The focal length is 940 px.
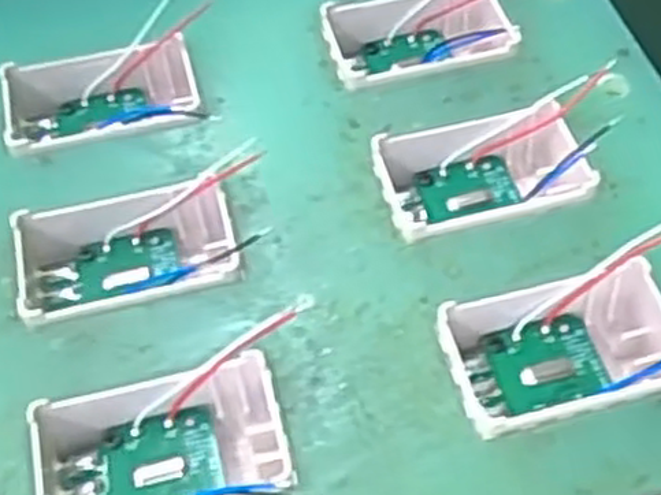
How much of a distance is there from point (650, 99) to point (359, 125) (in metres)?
0.048

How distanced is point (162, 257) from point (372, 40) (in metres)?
0.059

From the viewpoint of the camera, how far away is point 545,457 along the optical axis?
0.387ft

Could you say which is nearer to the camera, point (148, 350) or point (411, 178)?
point (148, 350)

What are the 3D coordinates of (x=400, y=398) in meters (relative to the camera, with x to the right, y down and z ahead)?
(0.009, 0.020, 0.123)

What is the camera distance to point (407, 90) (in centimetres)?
15.4

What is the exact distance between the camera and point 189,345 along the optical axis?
5.03 inches

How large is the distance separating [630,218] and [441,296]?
0.103ft

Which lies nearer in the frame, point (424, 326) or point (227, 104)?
point (424, 326)

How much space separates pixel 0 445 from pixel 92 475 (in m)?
0.013

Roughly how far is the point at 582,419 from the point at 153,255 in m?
0.068

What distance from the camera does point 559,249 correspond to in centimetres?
13.6

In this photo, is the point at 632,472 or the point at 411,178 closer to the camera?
the point at 632,472

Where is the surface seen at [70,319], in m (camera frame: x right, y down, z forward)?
(-0.036, 0.010, 0.131)

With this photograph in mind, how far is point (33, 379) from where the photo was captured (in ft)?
0.411

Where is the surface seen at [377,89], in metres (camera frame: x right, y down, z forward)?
(0.008, -0.026, 0.155)

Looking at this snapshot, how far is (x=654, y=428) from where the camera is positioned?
0.390ft

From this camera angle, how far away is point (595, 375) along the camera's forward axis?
0.436 feet

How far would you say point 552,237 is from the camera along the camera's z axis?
0.137 m

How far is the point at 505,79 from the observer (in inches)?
6.13

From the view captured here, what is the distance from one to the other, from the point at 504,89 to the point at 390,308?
47 millimetres
